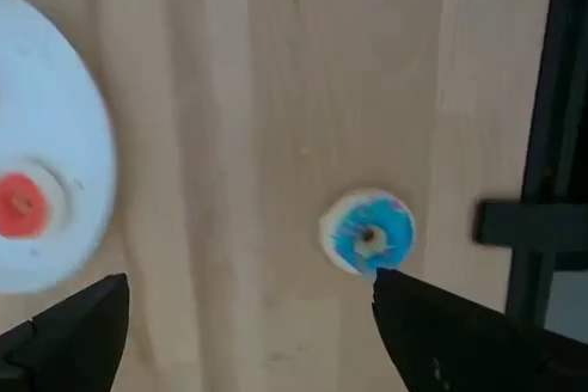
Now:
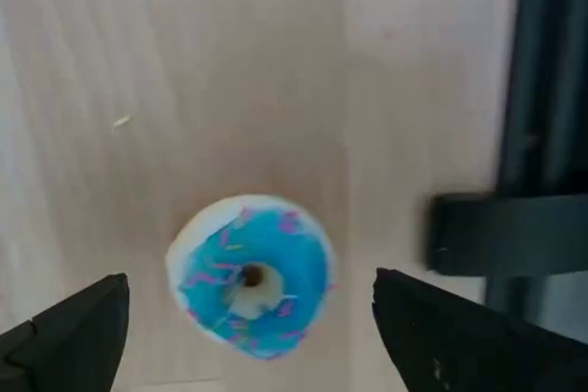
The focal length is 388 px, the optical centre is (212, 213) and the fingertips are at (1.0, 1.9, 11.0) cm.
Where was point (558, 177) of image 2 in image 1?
[563, 193]
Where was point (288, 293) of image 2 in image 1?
[389, 244]
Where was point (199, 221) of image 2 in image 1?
[344, 200]
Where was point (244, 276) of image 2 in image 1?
[363, 235]
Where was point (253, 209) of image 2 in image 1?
[375, 198]
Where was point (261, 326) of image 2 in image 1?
[372, 259]
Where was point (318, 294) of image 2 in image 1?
[407, 246]
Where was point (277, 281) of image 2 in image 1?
[383, 238]
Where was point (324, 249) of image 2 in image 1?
[412, 220]
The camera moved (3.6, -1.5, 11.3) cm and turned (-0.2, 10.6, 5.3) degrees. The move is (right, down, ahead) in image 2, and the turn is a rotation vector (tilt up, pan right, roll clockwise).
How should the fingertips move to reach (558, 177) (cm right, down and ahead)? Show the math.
In image 1: (563, 193)
Lens distortion: small
With the camera's turn undone = (563, 193) rotated by (0.2, -10.6, -5.3) degrees = (447, 169)
Parallax in x = 447 - 558 = -111 px
Pixels from centre = 447 - 212 = 235 px
Depth = (focal length * move right - pixels from centre * move ahead) / parallax = (388 * 3.6 - 235 * 11.3) / (-111) = (1396.8 - 2655.5) / (-111) = -1258.7 / (-111) = 11.3 cm
Right of the camera = (x - centre x) * depth / focal length = (558 - 212) * 11.3 / 388 = 10.1 cm
Down from the camera = (y - centre y) * depth / focal length = (177 - 213) * 11.3 / 388 = -1.0 cm
From the fingertips = (right, down, depth) - fingertips = (10.1, -1.0, 11.3) - (1.0, 1.9, 11.0) = (9.1, -2.9, 0.3) cm
Between the fingers? no
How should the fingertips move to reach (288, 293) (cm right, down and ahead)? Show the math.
In image 1: (389, 244)
Lens distortion: small
With the camera's turn undone = (389, 244) rotated by (0.2, -10.6, -5.3) degrees = (310, 228)
Parallax in y = 228 - 293 = -65 px
Pixels from centre = 228 - 213 = 15 px
Depth = (focal length * move down - pixels from centre * move ahead) / parallax = (388 * (-1.5) - 15 * 11.3) / (-65) = (-582 - 169.5) / (-65) = -751.5 / (-65) = 11.6 cm
Right of the camera = (x - centre x) * depth / focal length = (288 - 212) * 11.6 / 388 = 2.3 cm
Down from the camera = (y - centre y) * depth / focal length = (293 - 213) * 11.6 / 388 = 2.4 cm
From the fingertips = (right, down, depth) - fingertips = (2.3, 2.4, 11.6) - (1.0, 1.9, 11.0) = (1.3, 0.5, 0.6) cm
Between the fingers? yes
